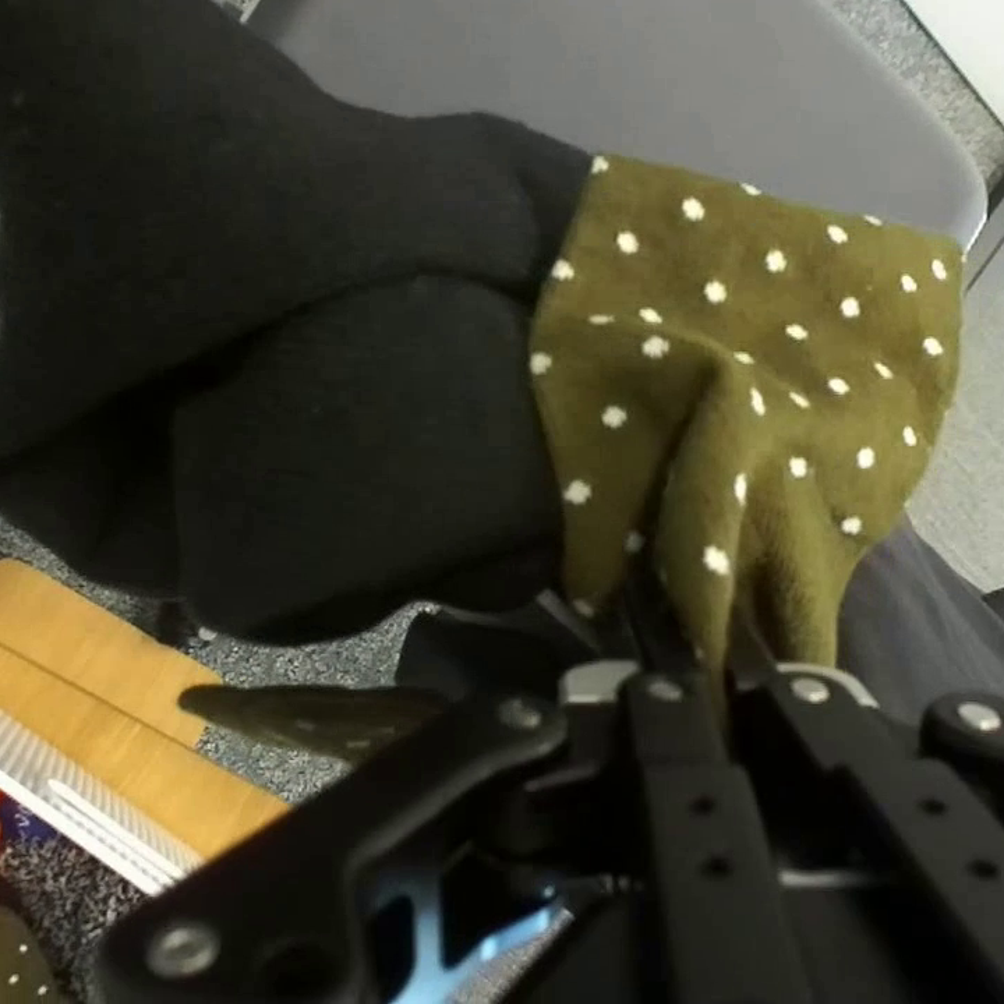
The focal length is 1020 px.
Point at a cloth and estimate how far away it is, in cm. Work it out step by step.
Position in the image: (753, 361)
Endpoints: (532, 377), (921, 478)
Size in pixels = √((921 - 532)² + (478 - 377)²) = 402 px
Real size ≈ 6.7 cm
Distance = focal length × real size / size in pixels = 1020 × 6.7 / 402 = 17.0 cm
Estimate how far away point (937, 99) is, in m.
1.691
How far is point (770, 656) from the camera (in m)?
0.141
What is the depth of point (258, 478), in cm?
16.3
